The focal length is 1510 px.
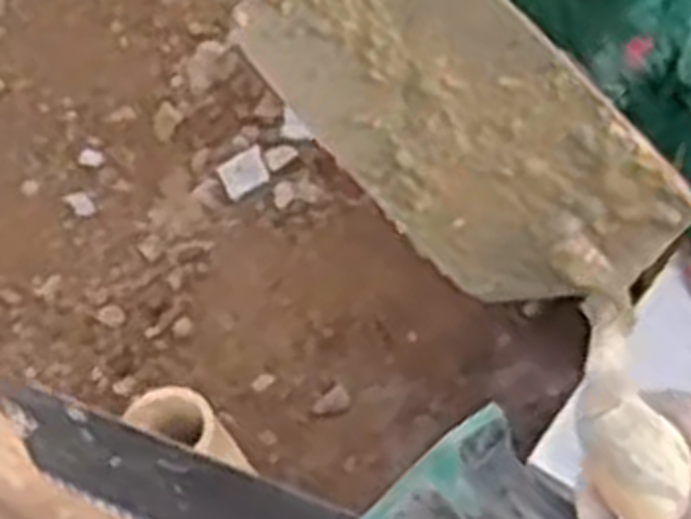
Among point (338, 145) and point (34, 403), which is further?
point (34, 403)

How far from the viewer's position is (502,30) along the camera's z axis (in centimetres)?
42.2

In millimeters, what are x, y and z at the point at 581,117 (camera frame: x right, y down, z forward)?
(68, -41, 434)

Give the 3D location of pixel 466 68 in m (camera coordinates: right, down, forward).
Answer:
(0.035, -0.055, 0.436)

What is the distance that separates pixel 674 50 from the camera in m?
2.382

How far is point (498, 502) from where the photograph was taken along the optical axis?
19.32 inches

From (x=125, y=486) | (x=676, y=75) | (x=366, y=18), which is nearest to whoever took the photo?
(x=366, y=18)

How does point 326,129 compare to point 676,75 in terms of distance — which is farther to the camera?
point 676,75

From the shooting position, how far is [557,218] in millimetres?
465

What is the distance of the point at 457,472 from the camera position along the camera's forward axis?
1.640ft

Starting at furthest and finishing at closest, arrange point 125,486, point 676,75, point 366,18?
point 676,75 → point 125,486 → point 366,18

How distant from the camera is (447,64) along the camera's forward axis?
0.438 metres

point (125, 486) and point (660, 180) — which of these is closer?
point (660, 180)

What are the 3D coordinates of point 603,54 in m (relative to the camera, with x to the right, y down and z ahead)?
(0.418, -0.334, 2.431)

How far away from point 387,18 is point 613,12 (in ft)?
6.558

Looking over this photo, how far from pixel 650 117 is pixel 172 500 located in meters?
1.908

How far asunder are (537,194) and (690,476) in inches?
3.88

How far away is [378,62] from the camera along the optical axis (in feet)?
1.460

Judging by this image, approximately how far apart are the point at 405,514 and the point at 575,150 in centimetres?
16.9

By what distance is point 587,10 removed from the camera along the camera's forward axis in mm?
2361

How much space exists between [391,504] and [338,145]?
0.483 feet

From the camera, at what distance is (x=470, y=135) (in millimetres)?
454

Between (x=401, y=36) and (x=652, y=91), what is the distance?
209.2 centimetres
